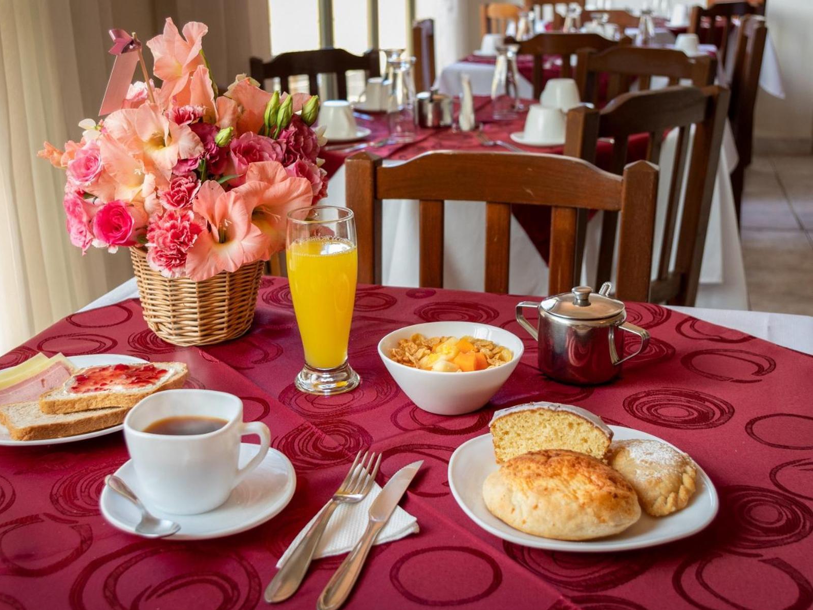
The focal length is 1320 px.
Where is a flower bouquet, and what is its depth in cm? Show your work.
Location: (194, 187)
Endpoints: (183, 344), (202, 24)
Apparent span = sqrt((202 - 183)**2 + (344 - 24)**2) = 321 px
Actual span ~ 30.5 cm
Depth = focal length * actual span / apparent span = 1320 * 30.5 / 321 = 125.4 cm
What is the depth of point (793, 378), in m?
1.240
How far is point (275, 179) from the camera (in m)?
1.260
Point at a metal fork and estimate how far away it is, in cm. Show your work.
Location: (319, 524)
Endpoints: (269, 602), (375, 454)
Apparent span = sqrt((375 - 269)**2 + (602 - 454)**2) = 182 px
Actual span ~ 13.4 cm
Depth = focal length * actual span / apparent span = 1320 * 13.4 / 182 = 97.2 cm
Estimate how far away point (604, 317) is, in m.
1.215
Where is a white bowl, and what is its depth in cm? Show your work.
Location: (452, 382)
Endpoints: (389, 371), (518, 362)
Apparent span = sqrt((518 - 389)**2 + (371 - 362)**2) = 129 px
Actual span ~ 11.4 cm
Depth = focal length * actual span / apparent span = 1320 * 11.4 / 129 = 116.7 cm
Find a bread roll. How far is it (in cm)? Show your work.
Location: (560, 496)
Endpoints: (483, 485), (640, 509)
Apparent span = sqrt((640 - 483)**2 + (509 - 485)**2) = 159 px
Actual span ~ 11.6 cm
Depth = focal length * actual span / apparent span = 1320 * 11.6 / 159 = 96.3 cm
